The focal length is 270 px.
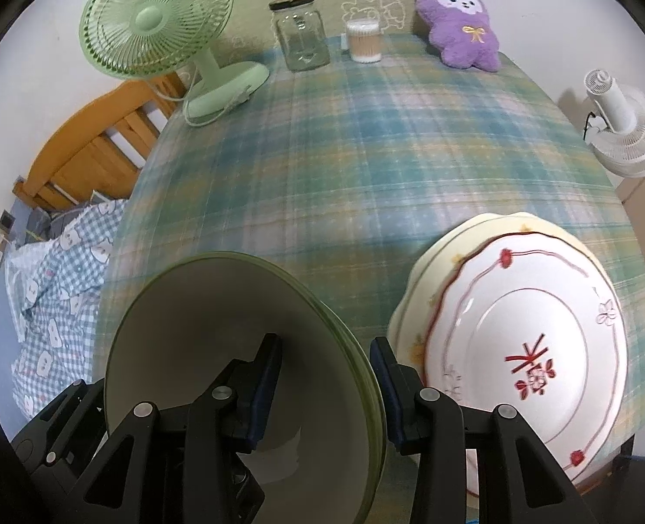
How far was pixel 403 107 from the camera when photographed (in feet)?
0.939

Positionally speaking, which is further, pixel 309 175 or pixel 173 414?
pixel 309 175

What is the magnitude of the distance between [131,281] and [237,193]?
0.533 ft

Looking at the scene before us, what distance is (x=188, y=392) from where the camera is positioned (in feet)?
0.394

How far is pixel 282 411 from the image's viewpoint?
0.120 metres

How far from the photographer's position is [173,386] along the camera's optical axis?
11.6 centimetres

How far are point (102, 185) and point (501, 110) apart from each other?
1091 mm

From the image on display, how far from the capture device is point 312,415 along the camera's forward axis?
11.0cm

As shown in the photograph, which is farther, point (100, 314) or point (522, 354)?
point (100, 314)

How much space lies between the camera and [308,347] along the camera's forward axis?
0.327 ft

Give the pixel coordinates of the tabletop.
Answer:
(370, 160)

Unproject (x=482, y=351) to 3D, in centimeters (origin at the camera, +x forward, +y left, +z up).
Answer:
(14.1, -10.2, -5.6)

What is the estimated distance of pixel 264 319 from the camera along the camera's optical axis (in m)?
0.112

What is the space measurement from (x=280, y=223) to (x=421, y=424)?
207 millimetres

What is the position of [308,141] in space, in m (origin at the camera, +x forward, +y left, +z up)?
(0.283, 0.016, 0.137)

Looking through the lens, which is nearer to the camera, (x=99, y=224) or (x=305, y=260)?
(x=305, y=260)

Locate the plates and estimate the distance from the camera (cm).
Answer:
(522, 347), 13.6 cm

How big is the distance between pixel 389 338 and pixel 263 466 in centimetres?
10.4

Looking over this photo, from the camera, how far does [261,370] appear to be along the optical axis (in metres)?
0.088
